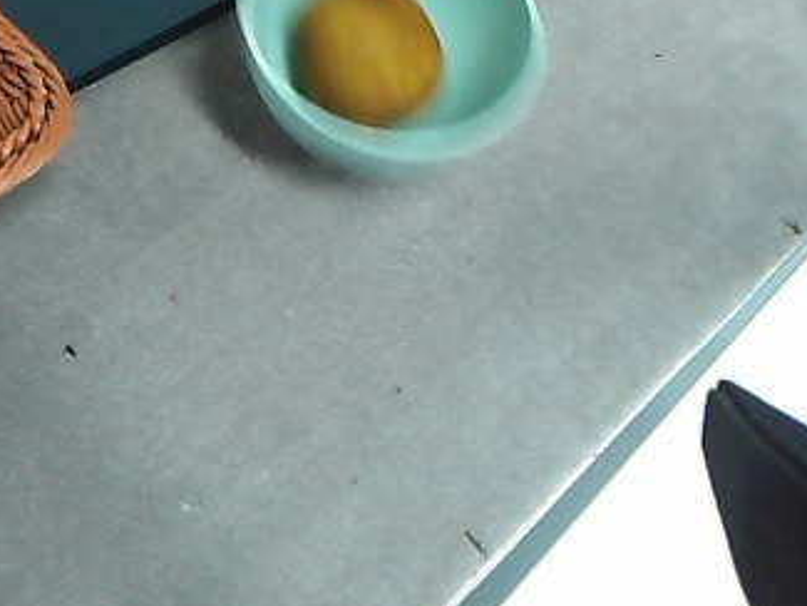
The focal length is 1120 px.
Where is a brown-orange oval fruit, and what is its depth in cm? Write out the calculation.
Location: (368, 50)
Edges: (294, 53), (440, 53)
Span in the image = 440 - 294 = 146 px
True span ≈ 6.1 cm
Depth = focal length × true span / span in the image = 1120 × 6.1 / 146 = 46.8 cm
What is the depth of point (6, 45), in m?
0.407
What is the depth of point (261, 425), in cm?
40.5
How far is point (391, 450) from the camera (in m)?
0.407
